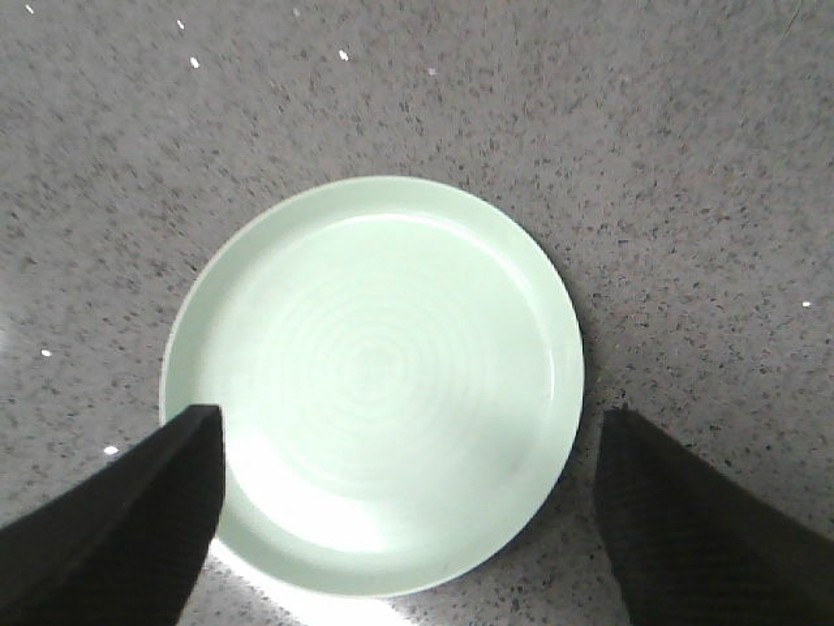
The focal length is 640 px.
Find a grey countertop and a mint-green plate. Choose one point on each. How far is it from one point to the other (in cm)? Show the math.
Grey countertop: pixel (679, 158), depth: about 32.1 cm
Mint-green plate: pixel (372, 385), depth: about 29.6 cm
Offset in the image plane: about 18.6 cm
Depth offset = 32.1 - 29.6 = 2.5 cm
Straight-line distance = sqrt(offset in the image plane^2 + depth offset^2) = sqrt(18.6^2 + 2.5^2) = 18.8 cm
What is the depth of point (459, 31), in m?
0.365
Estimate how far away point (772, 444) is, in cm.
26.9
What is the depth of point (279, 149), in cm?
35.1
